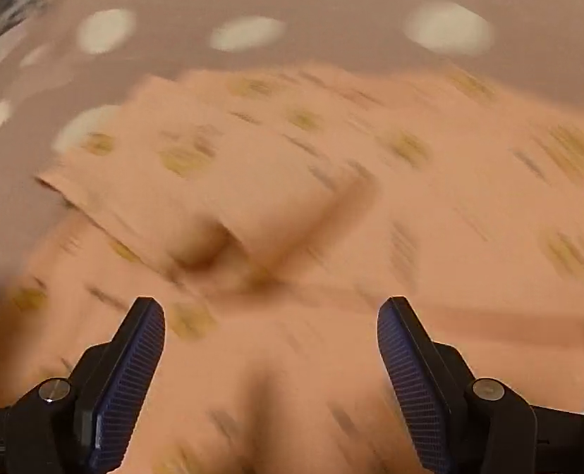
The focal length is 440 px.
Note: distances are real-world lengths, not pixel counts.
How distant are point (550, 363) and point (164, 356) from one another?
0.567ft

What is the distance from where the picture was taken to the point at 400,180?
236 mm

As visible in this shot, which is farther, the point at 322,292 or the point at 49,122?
the point at 49,122

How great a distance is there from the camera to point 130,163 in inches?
11.07

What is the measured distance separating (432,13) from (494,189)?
214 millimetres

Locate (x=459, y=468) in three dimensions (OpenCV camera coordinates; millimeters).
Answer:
(30, 42, 66)

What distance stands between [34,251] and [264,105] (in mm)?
193

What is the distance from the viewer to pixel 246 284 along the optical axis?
214 millimetres

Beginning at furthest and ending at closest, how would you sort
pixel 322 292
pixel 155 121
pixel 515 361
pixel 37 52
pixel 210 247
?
pixel 37 52 > pixel 155 121 > pixel 210 247 > pixel 322 292 > pixel 515 361

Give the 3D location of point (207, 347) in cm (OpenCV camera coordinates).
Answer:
(-3.9, 5.2, 19.6)

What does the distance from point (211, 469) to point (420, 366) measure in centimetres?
11.6

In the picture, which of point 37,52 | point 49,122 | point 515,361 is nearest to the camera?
point 515,361

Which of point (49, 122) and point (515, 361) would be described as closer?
point (515, 361)

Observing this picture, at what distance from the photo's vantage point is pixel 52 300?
0.23 m

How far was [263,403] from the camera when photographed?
0.573ft

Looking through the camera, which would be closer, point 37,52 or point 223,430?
point 223,430

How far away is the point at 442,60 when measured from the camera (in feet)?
1.01

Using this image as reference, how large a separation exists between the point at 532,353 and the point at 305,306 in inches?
4.13

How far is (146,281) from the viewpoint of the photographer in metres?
0.23

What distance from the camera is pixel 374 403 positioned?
0.542 ft

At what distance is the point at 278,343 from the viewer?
0.628 ft

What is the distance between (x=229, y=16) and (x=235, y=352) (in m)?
0.36

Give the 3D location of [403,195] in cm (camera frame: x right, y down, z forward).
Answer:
(6.0, -2.2, 22.9)
